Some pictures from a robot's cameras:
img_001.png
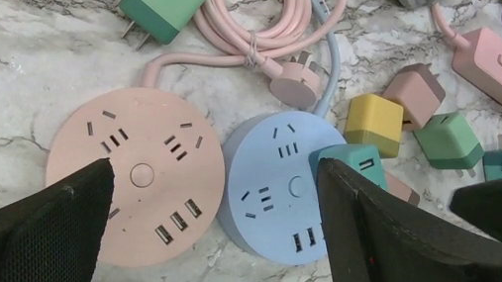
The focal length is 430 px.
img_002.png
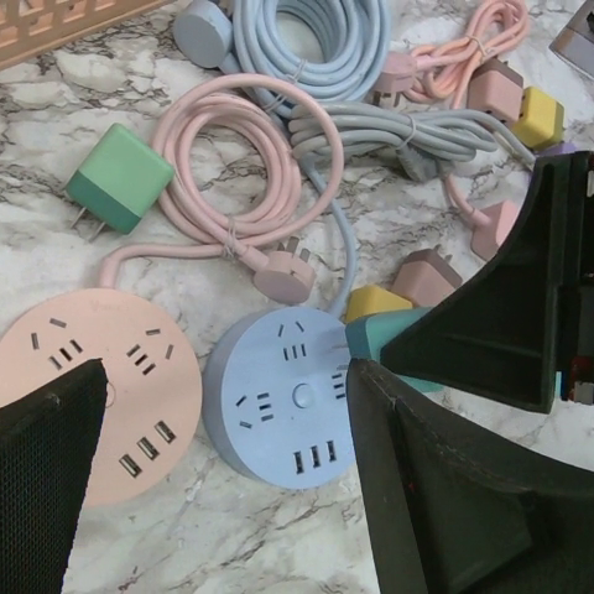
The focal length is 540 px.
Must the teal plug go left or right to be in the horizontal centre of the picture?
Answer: Right
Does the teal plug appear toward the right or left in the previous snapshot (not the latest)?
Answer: Left
